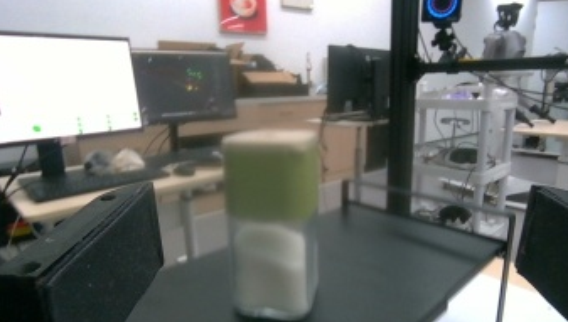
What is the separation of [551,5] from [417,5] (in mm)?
5248

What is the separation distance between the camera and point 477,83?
5.742 ft

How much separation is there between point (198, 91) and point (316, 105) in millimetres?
1684

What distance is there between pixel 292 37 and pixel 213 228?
1991 mm

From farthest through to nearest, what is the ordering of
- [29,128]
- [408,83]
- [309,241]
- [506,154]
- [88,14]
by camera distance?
1. [88,14]
2. [506,154]
3. [408,83]
4. [29,128]
5. [309,241]

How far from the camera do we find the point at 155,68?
5.221 ft

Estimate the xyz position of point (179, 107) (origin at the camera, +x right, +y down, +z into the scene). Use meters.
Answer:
(-0.460, -0.238, 1.649)

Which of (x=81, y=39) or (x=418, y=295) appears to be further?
(x=81, y=39)

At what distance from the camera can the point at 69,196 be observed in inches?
46.45

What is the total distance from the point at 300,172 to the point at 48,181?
134.5cm

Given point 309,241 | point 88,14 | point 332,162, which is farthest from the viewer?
point 332,162

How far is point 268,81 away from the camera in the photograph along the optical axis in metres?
2.968

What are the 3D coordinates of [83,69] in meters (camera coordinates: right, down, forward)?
(-0.708, -0.322, 1.330)

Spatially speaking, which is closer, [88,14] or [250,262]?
[250,262]

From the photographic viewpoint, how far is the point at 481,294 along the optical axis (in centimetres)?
51.8

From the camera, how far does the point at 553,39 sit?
5161 millimetres

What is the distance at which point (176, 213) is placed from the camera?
5.728 ft

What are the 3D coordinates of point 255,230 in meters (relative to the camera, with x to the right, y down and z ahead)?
(-0.019, 0.046, 0.246)

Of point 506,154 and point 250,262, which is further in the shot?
point 506,154

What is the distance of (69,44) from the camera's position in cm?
130.0

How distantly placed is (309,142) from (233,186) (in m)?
0.059

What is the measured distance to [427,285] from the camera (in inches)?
11.31

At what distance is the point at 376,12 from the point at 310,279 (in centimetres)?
439.0
